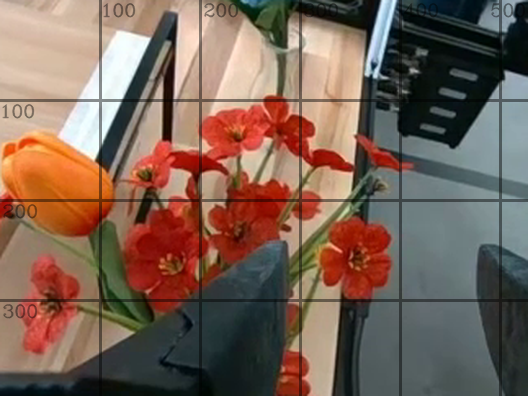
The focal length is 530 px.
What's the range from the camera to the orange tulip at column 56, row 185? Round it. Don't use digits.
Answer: Twenty centimetres.
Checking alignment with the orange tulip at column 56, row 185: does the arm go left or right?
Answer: Left.
